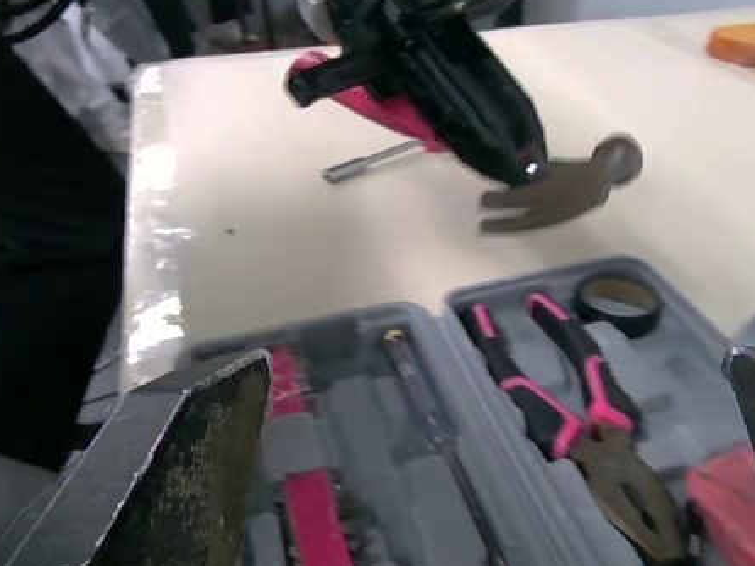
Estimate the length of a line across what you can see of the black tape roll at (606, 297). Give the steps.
True size: about 4.3 cm
Opposite edges: (577, 286), (659, 318)
Size in the image = sqrt((659 - 577)^2 + (318 - 286)^2) = 88 px
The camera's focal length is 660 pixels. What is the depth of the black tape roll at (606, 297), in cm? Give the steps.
Distance from the camera = focal length * true size / size in the image = 660 * 4.3 / 88 = 32.2 cm
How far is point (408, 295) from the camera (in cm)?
36.0
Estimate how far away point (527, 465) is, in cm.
25.2
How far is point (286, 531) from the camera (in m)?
0.236
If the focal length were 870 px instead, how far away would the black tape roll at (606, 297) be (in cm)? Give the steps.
Distance from the camera = focal length * true size / size in the image = 870 * 4.3 / 88 = 42.5 cm
